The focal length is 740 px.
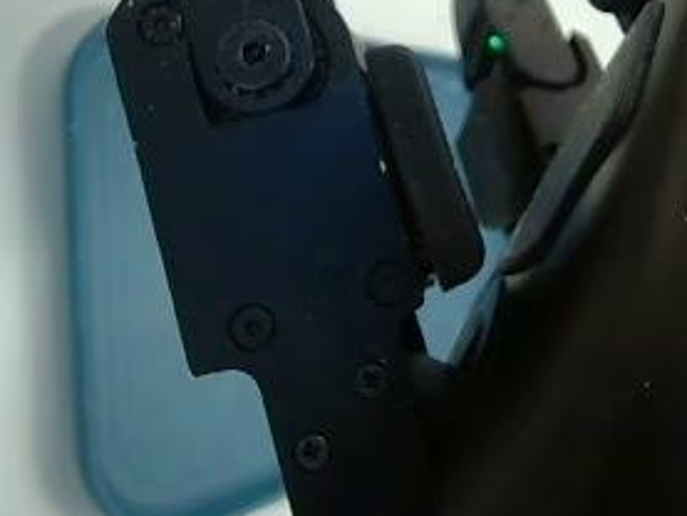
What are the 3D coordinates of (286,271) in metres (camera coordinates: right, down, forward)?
(-0.006, 0.001, 0.078)

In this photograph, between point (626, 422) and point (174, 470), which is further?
point (174, 470)

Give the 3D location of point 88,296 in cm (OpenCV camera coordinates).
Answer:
(-7.2, 1.0, 23.3)

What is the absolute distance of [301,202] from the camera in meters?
0.077

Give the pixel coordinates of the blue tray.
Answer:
(169, 365)

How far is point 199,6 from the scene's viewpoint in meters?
0.075

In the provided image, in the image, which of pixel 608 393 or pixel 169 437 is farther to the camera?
pixel 169 437

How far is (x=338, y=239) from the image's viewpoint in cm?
7.7

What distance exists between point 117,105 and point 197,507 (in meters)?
0.126

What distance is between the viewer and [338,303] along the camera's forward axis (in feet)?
0.254

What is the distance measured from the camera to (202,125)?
0.078 metres

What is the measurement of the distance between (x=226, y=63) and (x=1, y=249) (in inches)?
6.55

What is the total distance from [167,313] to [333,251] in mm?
182

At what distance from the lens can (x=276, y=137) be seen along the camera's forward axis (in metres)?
0.077

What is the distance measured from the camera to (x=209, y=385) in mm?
261

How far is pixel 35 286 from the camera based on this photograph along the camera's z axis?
0.227 meters
